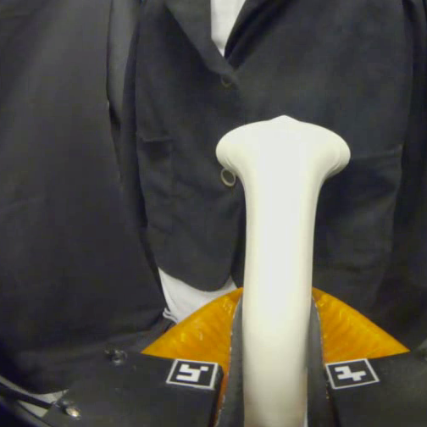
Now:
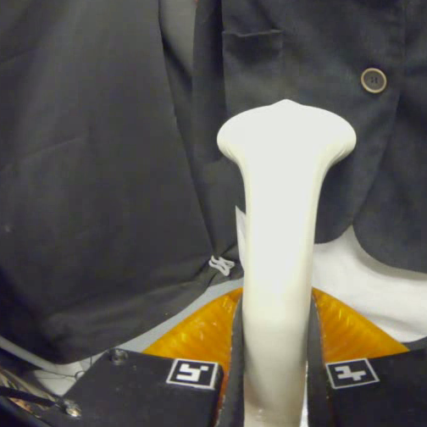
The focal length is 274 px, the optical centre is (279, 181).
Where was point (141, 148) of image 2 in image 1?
[92, 210]
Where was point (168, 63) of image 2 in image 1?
[115, 135]
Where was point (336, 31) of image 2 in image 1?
[205, 136]
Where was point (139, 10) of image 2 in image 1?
[90, 79]
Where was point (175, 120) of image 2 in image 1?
[122, 185]
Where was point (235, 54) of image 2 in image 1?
[145, 153]
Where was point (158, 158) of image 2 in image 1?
[108, 220]
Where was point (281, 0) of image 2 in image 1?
[170, 109]
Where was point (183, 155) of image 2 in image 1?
[130, 217]
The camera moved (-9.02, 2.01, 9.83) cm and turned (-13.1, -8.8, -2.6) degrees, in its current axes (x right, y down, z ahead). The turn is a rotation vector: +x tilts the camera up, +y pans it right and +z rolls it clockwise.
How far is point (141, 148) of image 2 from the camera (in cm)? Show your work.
In image 1: (92, 210)
Lens distortion: too large to triangulate
Depth by eye ~ 85.3 cm
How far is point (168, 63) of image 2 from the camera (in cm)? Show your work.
In image 1: (115, 135)
Lens distortion: too large to triangulate
Depth by eye ~ 80.9 cm
